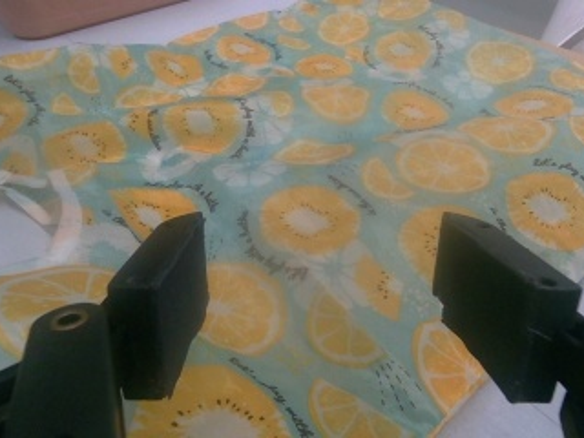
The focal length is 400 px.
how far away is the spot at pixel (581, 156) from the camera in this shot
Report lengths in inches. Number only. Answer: 8.9
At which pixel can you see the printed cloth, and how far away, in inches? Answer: (411, 137), 9.3 inches
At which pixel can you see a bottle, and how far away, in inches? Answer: not visible
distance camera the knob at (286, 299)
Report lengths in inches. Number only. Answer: no knob visible
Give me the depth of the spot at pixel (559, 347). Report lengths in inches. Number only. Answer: 2.8
